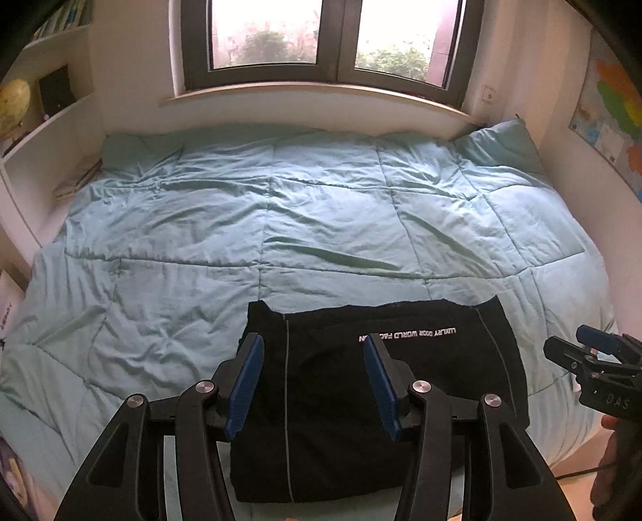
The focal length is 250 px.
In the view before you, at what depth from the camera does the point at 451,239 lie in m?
0.607

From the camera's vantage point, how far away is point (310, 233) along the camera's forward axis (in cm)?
58.5

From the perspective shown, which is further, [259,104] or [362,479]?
[259,104]

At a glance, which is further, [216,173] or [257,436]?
[216,173]

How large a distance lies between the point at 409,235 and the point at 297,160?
43.0cm

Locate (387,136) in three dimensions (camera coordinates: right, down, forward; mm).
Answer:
(280, -542, 851)

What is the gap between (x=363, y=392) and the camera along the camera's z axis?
1.052 feet

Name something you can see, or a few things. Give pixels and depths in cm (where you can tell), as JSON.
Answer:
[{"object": "dark-framed window", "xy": [321, 44]}, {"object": "pale blue quilt", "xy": [321, 225], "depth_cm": 60.3}, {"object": "globe", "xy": [14, 106]}, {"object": "coloured map", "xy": [610, 116]}]

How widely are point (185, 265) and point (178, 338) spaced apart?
0.549 feet

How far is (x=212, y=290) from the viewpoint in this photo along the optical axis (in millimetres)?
466

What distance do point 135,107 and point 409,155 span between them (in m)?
1.096

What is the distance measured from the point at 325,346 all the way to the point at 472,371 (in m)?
0.254

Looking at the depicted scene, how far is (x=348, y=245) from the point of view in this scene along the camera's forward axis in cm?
57.3

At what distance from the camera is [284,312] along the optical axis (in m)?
0.462

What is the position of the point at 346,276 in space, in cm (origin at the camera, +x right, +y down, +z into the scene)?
(6.2, 0.6, 52.4)

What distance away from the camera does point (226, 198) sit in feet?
2.014

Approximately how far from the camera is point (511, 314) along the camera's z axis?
0.471 meters
